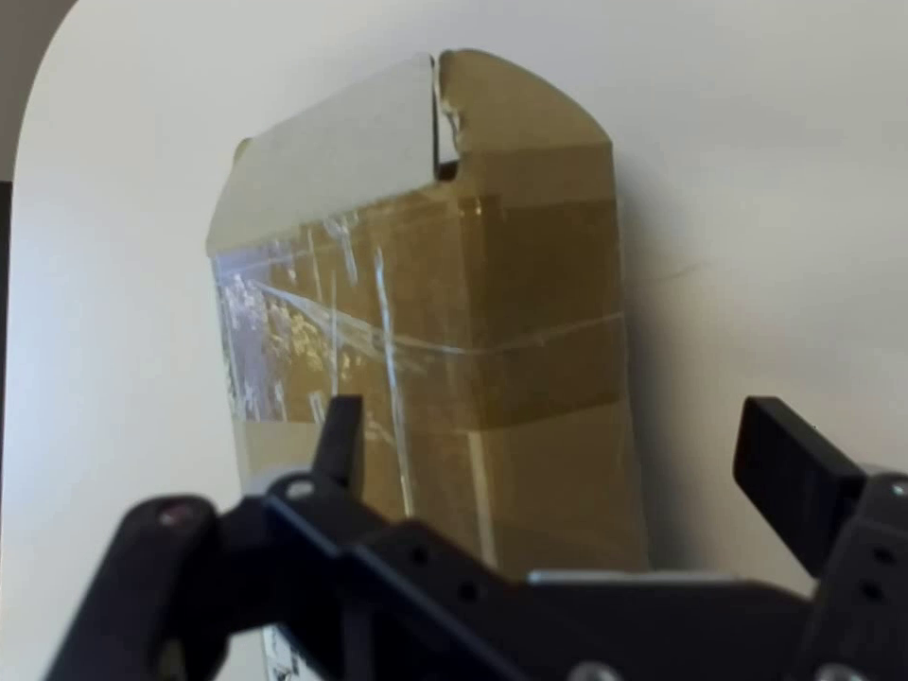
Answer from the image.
open gripper how much for the tape? Answer in metres. Number only.
0.059
Tell me how far it is between the dark slit at pixel (x=448, y=170) and the tape at pixel (x=375, y=284). Answer in metres. Number only.
0.034
distance camera the tape
Answer in metres. Number only.
0.181
